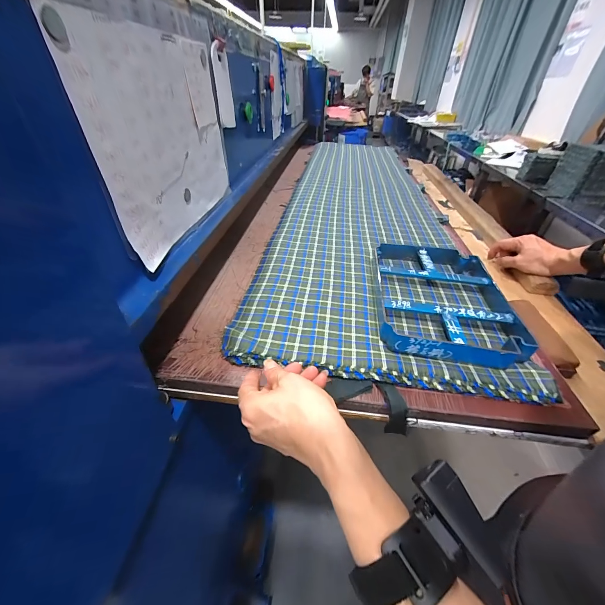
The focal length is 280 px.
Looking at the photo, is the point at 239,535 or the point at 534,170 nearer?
the point at 239,535

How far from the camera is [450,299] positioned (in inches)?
18.81

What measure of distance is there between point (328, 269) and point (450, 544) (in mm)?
413

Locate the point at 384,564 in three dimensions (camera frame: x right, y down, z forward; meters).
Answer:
(0.051, 0.162, 0.170)

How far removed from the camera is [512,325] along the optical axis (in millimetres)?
404

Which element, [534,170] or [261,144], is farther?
[534,170]

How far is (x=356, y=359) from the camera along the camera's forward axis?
0.360 meters

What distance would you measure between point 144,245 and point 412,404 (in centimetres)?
35.9

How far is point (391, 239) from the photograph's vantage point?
0.641m

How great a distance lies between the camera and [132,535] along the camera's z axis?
81.9cm

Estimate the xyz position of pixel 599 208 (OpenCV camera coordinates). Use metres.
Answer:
(1.648, -0.524, 1.530)

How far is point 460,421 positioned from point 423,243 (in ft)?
1.394

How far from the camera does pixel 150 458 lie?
97.4 cm

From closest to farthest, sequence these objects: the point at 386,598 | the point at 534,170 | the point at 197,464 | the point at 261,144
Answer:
the point at 386,598 < the point at 261,144 < the point at 197,464 < the point at 534,170

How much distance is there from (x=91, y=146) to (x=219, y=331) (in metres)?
0.252

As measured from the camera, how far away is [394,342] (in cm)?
37.0

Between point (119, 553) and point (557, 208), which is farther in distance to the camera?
point (557, 208)

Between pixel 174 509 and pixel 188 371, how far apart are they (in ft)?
2.804

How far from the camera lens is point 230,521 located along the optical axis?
94.9 centimetres

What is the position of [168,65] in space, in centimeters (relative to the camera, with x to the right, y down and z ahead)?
(-15.6, -27.6, 32.1)

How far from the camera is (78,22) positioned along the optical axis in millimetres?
207

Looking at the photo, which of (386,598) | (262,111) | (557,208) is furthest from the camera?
(557,208)

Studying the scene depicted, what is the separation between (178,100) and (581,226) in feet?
6.389
